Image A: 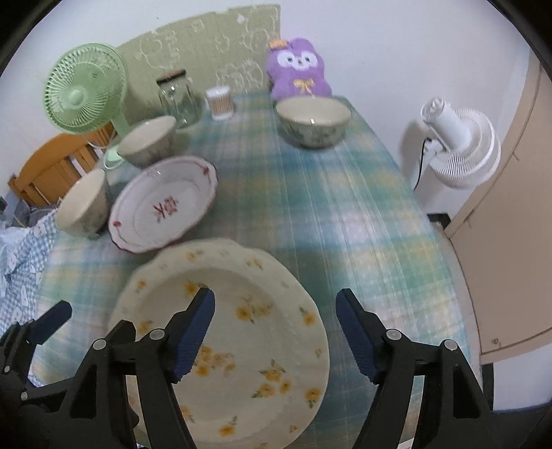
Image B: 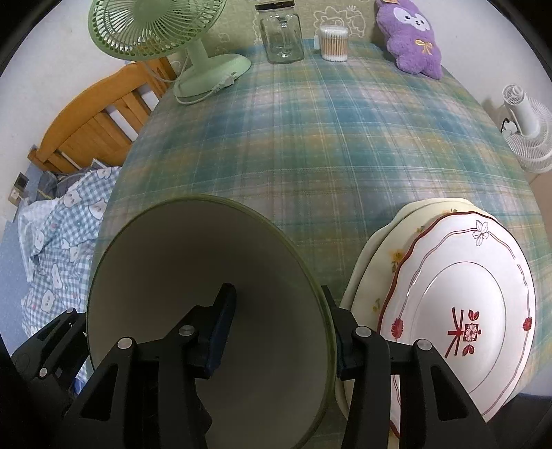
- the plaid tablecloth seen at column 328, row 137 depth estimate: 22.0 cm
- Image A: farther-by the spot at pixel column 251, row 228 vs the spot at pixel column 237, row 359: 9.0 cm
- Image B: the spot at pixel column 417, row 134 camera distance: 20.5 cm
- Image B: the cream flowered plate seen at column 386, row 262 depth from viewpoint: 12.1 cm
